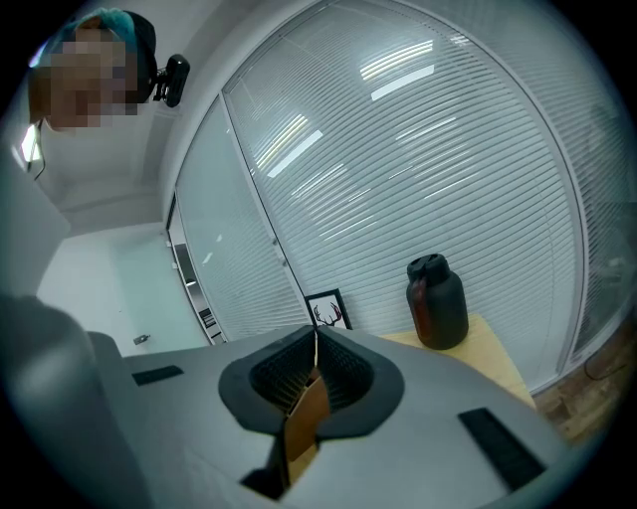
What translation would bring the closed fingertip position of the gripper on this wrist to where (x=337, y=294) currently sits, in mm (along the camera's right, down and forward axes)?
(69, 87, 383)

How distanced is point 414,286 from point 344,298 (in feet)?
1.006

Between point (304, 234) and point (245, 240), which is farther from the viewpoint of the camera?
point (245, 240)

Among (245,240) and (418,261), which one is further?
(245,240)

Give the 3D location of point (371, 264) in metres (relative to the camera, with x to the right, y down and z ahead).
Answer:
(0.169, 0.039, 0.466)

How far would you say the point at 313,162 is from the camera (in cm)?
48.3

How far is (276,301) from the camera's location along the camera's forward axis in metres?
0.700

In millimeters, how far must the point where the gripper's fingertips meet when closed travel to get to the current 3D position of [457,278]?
351

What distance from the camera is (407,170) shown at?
36.1 cm

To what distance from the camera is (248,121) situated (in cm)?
57.6

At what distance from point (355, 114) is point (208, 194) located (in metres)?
0.968

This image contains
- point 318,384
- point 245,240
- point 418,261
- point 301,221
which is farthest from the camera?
point 245,240

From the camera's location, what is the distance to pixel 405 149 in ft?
1.143

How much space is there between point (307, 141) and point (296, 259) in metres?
0.456

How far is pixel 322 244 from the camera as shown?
20.96 inches

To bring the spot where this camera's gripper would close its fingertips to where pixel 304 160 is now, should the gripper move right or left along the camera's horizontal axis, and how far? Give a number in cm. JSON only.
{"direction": "left", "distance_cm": 4.8}

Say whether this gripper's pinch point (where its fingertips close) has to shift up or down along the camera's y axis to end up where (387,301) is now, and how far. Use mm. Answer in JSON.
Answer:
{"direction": "down", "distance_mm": 110}

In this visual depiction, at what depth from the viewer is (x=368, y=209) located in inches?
17.20

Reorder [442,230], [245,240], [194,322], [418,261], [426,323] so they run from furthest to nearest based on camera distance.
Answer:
[194,322] > [245,240] > [442,230] > [418,261] > [426,323]

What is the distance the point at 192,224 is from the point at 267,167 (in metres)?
0.962

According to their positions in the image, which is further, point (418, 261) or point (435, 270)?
point (418, 261)

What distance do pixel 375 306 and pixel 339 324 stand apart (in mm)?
139

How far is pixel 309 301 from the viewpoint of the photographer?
0.557 m

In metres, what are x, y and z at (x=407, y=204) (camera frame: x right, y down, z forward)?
(0.252, -0.139, 0.383)

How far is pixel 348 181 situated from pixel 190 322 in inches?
96.52

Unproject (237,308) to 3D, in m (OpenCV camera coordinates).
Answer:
(-0.548, 0.375, 0.902)

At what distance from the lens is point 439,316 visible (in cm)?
25.7
